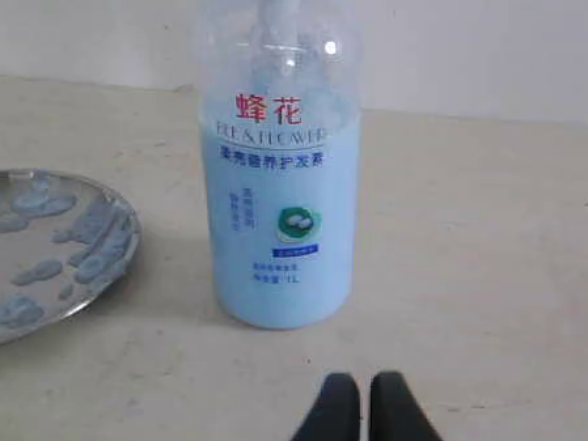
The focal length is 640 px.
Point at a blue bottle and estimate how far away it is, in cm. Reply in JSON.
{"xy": [276, 194], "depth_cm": 33.3}
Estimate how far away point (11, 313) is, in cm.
39.2
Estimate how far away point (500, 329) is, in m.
0.406
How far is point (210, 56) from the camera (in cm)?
31.7
